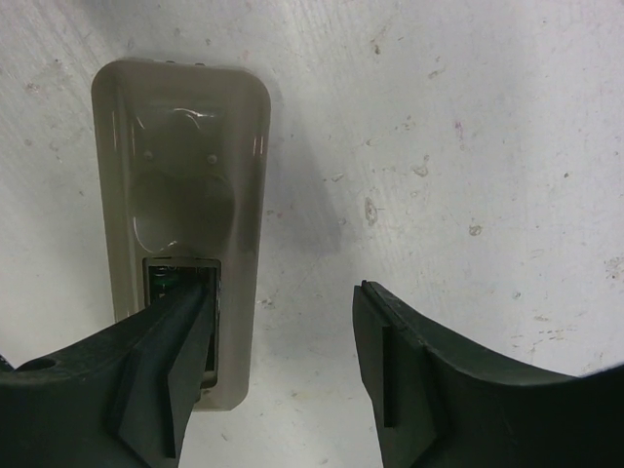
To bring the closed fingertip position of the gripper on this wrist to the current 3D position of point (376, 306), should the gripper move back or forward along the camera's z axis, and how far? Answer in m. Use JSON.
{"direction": "back", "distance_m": 0.034}

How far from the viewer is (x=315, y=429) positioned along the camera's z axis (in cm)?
21.2

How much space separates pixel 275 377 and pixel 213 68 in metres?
0.134

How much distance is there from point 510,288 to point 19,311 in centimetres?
20.0

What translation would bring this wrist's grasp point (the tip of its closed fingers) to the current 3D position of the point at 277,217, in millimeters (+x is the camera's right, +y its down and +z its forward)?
(-2, -24, 4)

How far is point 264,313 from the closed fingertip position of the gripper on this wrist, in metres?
0.029

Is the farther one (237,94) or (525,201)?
(525,201)

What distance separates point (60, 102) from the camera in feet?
0.402

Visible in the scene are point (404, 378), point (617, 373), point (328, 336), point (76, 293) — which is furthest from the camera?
point (328, 336)

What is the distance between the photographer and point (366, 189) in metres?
0.154

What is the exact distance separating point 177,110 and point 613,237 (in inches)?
7.19

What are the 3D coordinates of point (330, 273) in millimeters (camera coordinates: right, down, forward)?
(7, 16, 169)

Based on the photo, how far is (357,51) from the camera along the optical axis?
0.131 metres

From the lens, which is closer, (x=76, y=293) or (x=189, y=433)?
(x=76, y=293)

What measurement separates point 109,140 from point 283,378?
0.419ft

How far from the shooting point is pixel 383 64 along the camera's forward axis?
135mm

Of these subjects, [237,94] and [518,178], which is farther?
[518,178]

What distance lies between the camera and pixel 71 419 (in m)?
0.053

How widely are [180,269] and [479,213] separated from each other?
11.4 cm

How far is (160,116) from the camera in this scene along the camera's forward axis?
0.368 feet

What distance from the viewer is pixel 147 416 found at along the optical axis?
8.3 centimetres

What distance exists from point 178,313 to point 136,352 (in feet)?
0.094

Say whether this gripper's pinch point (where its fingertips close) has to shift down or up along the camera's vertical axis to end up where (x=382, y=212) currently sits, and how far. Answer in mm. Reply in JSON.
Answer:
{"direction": "up", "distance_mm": 26}

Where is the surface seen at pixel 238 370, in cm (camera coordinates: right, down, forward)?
(-2.8, 5.1, 15.7)

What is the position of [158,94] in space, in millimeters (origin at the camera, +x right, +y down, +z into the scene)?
(-41, -37, 111)

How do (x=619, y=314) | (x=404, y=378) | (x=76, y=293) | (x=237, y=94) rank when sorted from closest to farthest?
(x=404, y=378) < (x=237, y=94) < (x=76, y=293) < (x=619, y=314)

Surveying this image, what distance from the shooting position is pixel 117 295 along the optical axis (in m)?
0.136
